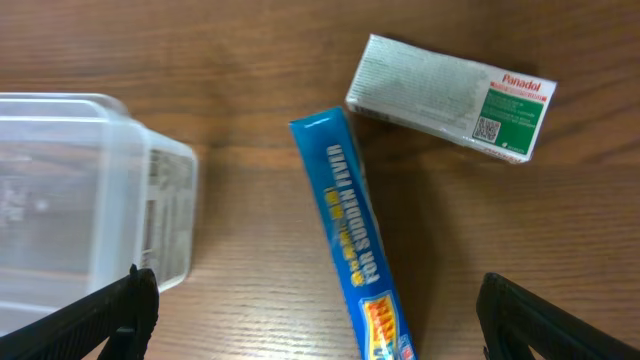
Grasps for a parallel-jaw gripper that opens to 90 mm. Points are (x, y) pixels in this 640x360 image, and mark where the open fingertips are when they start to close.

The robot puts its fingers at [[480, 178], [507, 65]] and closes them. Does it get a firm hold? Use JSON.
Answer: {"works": true}

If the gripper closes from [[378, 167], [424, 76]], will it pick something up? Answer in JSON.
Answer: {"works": false, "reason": "finger_hits_object"}

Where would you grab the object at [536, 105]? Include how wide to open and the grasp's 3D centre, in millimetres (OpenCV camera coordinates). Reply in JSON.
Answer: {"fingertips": [[421, 151], [457, 55]], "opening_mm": 73, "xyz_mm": [86, -53, 226]}

